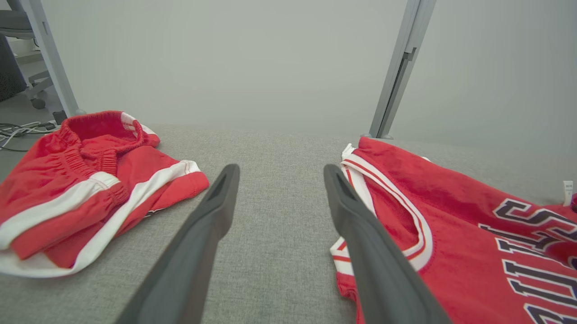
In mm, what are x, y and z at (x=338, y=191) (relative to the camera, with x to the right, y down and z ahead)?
(20, 13, 87)

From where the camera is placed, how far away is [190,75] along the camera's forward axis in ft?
2.10

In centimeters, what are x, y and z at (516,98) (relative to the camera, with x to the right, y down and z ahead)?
(67.7, -17.4, 61.6)

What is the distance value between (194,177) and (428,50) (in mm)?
653

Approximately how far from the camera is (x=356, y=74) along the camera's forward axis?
0.61 meters

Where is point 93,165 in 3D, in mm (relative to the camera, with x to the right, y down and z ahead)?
(-199, 9, 219)

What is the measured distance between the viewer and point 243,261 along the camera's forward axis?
0.18 metres

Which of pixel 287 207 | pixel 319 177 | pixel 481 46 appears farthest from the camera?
pixel 481 46

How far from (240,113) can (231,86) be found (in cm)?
8.4

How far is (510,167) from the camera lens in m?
0.35

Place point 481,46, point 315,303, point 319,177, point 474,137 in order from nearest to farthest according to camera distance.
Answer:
point 315,303, point 319,177, point 481,46, point 474,137

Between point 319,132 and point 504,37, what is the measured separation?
54.4 centimetres

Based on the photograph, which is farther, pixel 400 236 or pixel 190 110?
pixel 190 110

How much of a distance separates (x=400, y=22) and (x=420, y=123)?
1.000 ft

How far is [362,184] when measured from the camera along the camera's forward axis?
0.860ft

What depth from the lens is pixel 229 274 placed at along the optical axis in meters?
0.17

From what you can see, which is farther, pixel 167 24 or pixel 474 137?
pixel 474 137

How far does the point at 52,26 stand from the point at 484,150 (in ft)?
3.63

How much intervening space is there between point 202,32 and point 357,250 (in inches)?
26.32

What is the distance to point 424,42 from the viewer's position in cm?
56.0

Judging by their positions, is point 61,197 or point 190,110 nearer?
point 61,197

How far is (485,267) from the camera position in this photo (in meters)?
0.18

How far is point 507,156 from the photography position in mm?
381
